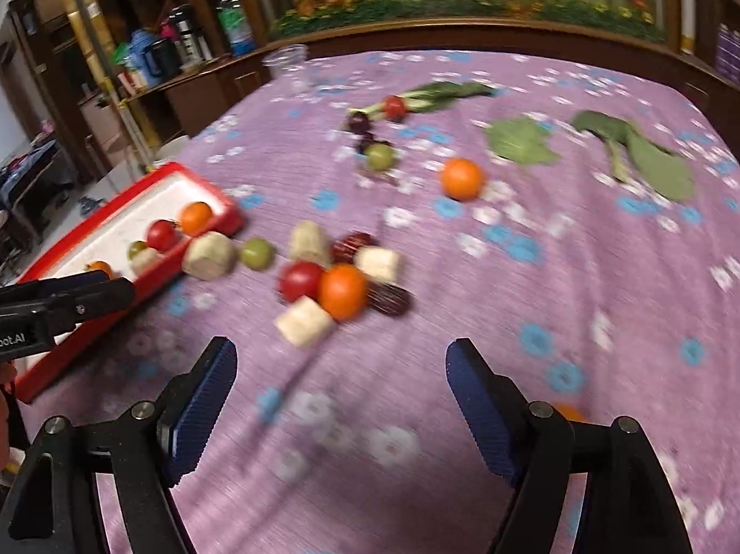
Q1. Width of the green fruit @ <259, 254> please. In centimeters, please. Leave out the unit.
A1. 2.6

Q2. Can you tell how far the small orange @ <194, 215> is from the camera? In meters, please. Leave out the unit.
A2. 0.291

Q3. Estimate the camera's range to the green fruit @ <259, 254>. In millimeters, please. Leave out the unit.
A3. 252

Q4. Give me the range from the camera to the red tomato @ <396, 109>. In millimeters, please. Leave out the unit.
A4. 374

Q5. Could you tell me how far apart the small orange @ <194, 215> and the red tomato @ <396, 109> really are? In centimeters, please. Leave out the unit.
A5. 25.8

